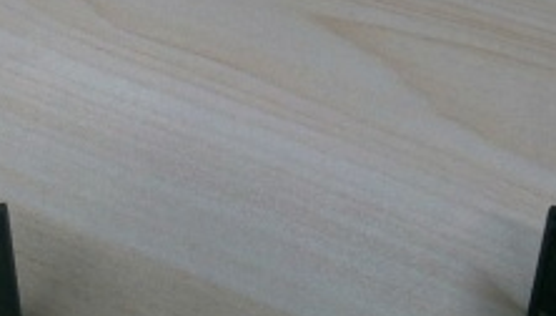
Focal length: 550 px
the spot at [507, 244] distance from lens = 11 centimeters
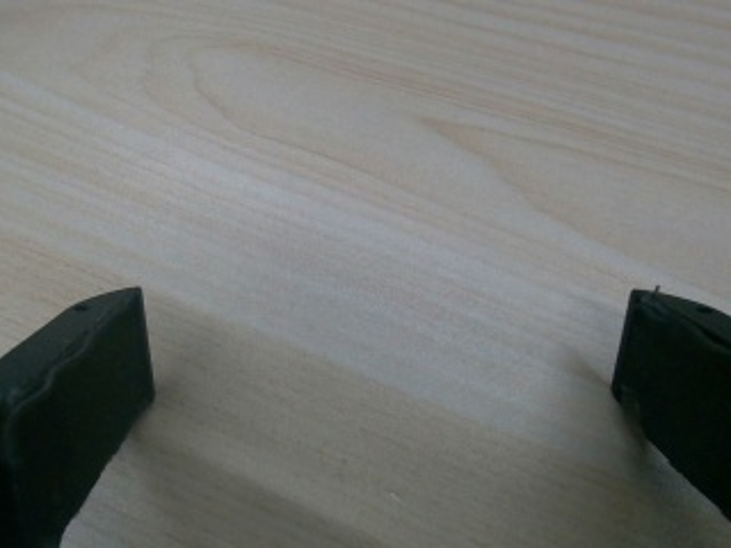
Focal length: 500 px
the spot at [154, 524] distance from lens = 9 centimeters
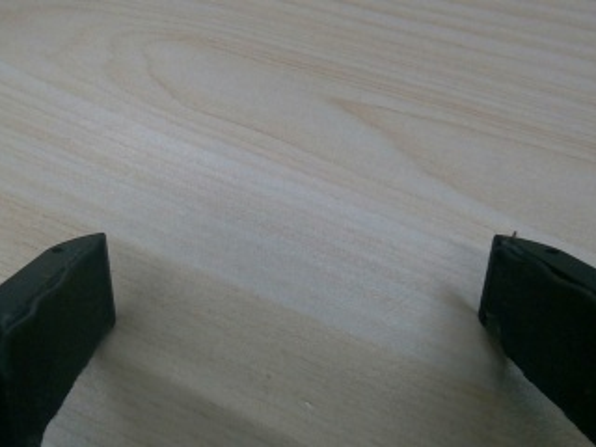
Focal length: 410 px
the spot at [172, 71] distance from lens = 14 centimeters
